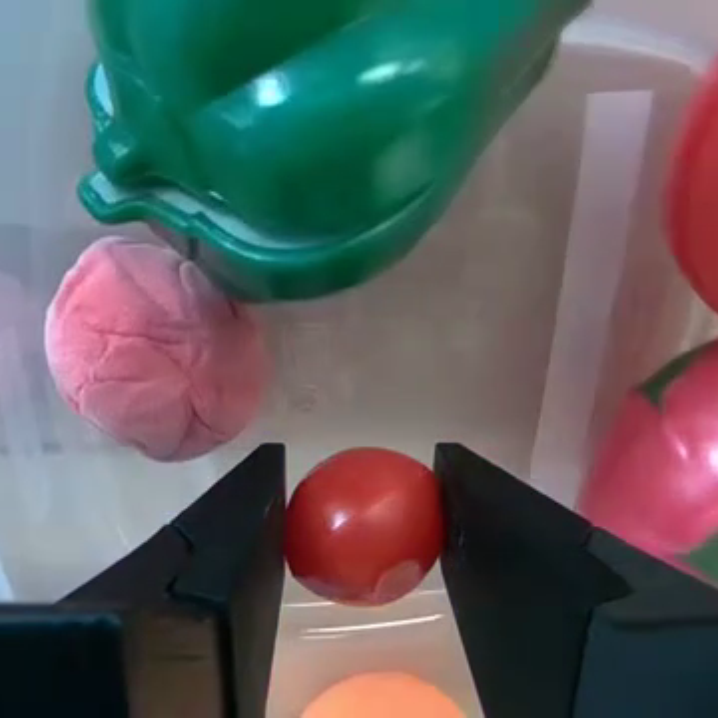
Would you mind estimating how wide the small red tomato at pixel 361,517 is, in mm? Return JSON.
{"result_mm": 22}
